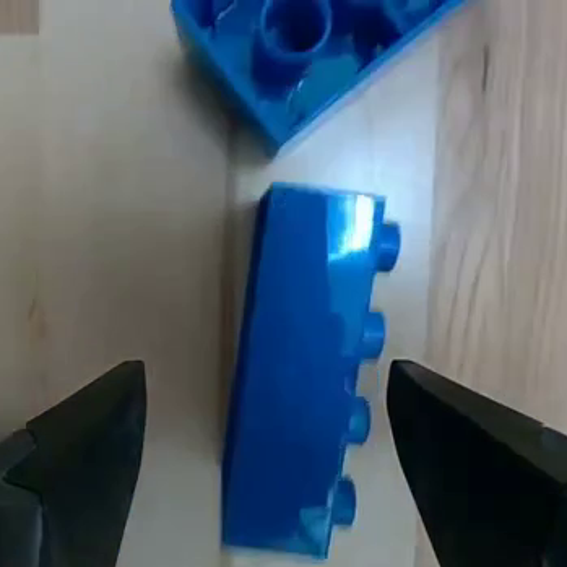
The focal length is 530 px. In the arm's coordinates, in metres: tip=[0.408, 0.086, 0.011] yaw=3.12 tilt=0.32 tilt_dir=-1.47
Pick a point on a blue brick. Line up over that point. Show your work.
Blue brick: at (306, 374)
Going straight down, the gripper lands at: (266, 384)
Gap right in the picture ≈ 0.006 m
Gap up in the picture ≈ 0.005 m
Picture right, in the arm's axes = (cos(yaw), sin(yaw)) = (cos(3.12), sin(3.12)) = (-1.000, 0.022)
Picture up, in the arm's axes = (-sin(yaw), cos(yaw)) = (-0.022, -1.000)
Move = gap right × picture right + gap up × picture up = 0.006 × (-1.000, 0.022) + 0.005 × (-0.022, -1.000) = (-0.006, -0.005) m
New position = tip + move = (0.408, 0.086) + (-0.006, -0.005) = (0.402, 0.081) m
Distance to move = √((-0.006)² + (-0.005)²) = 0.008 m
Lined up to begin with (within 0.02 m)? 0.008 < 0.02, so yes
